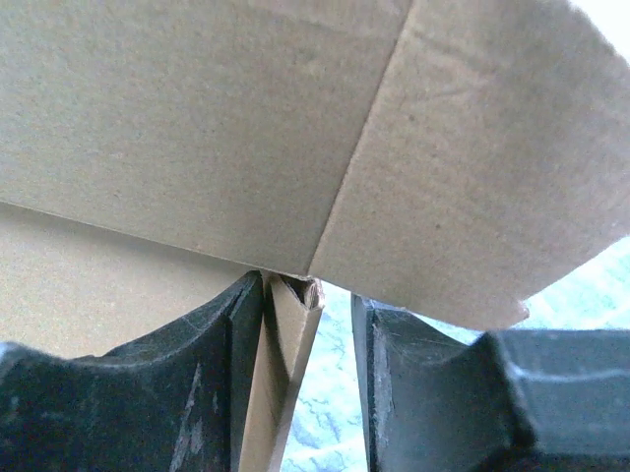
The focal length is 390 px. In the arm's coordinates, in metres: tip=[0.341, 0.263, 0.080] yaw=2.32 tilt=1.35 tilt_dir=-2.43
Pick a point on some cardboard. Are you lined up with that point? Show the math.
Cardboard: pixel (425, 159)
Where the gripper would land if lowered straight down: (314, 276)
Error right in the picture ≈ 0.011 m
Error up in the picture ≈ -0.002 m
Picture right, in the arm's axes = (cos(yaw), sin(yaw)) = (cos(2.32), sin(2.32)) = (-0.681, 0.732)
Picture up, in the arm's axes = (-sin(yaw), cos(yaw)) = (-0.732, -0.681)
Move = error right × picture right + error up × picture up = 0.011 × (-0.681, 0.732) + (-0.002) × (-0.732, -0.681) = (-0.006, 0.009) m
Target = tip + move = (0.341, 0.263) + (-0.006, 0.009) = (0.335, 0.272) m
Length of the move = √((-0.006)² + 0.009²) = 0.011 m
Lined up (within 0.02 m)? 0.011 < 0.02, so yes
